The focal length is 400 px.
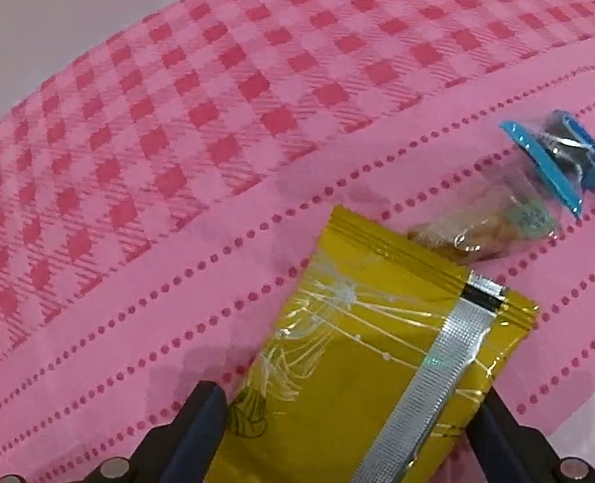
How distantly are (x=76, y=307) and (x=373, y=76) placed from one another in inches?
6.03

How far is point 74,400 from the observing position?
129mm

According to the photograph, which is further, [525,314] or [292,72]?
[292,72]

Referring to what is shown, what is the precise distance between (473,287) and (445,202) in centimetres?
4.2

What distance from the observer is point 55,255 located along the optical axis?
0.506 feet

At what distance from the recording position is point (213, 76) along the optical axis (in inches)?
6.83

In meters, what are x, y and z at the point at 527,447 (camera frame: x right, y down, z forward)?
(0.050, 0.045, 0.070)

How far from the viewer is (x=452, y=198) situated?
13.2 cm

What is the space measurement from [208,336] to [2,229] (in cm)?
13.7

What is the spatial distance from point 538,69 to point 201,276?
170 millimetres

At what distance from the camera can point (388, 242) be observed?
0.110m

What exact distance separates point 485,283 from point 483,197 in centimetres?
4.3

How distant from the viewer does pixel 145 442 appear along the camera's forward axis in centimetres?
8.1

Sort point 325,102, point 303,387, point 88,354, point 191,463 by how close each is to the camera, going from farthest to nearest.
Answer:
point 325,102 → point 88,354 → point 303,387 → point 191,463

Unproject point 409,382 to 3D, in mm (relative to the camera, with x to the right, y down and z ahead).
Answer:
(28, 36, 96)

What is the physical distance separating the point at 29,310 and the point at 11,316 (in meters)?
0.014

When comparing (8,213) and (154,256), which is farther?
(8,213)

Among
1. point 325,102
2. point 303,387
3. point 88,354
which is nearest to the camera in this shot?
point 303,387

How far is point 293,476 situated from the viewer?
0.320 ft

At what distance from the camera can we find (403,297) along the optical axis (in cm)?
10.4

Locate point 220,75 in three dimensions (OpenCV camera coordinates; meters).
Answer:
(-0.037, -0.076, 0.172)

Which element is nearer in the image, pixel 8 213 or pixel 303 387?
pixel 303 387

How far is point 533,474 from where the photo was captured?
61 mm
